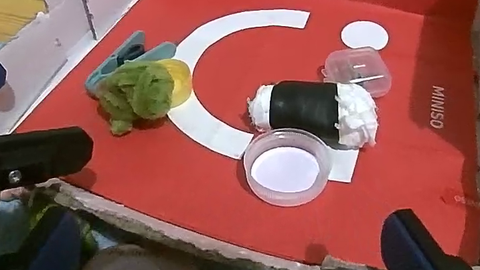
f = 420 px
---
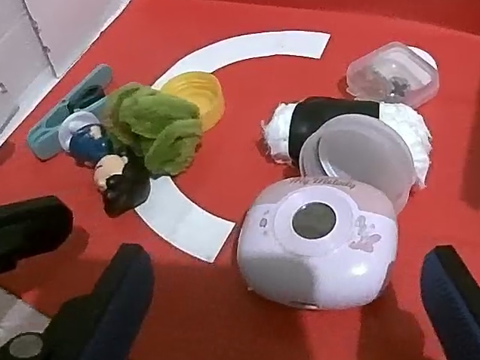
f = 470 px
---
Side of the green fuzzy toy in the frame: left.
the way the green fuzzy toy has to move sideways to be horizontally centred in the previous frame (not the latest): right.
